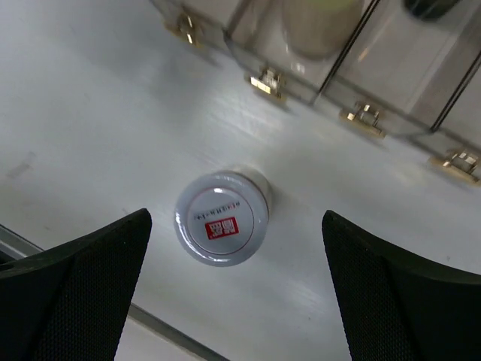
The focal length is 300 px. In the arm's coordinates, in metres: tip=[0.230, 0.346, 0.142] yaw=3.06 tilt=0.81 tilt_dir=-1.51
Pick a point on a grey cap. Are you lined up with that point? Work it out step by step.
Grey cap: pixel (221, 219)
Going straight down, the gripper lands at: (246, 205)
Offset right in the image ≈ -0.016 m
Offset up in the image ≈ -0.009 m
Image right, in the arm's axes = (cos(yaw), sin(yaw)) = (cos(3.06), sin(3.06)) = (-0.997, 0.082)
Image up, in the arm's axes = (-sin(yaw), cos(yaw)) = (-0.082, -0.997)
Move = offset right * image right + offset up * image up = -0.016 * (-0.997, 0.082) + (-0.009) * (-0.082, -0.997) = (0.017, 0.008) m
Target = tip + move = (0.230, 0.346) + (0.017, 0.008) = (0.247, 0.354) m
Length of the move = sqrt(0.017^2 + 0.008^2) = 0.019 m
Lined up (within 0.02 m)? 0.019 < 0.02, so yes
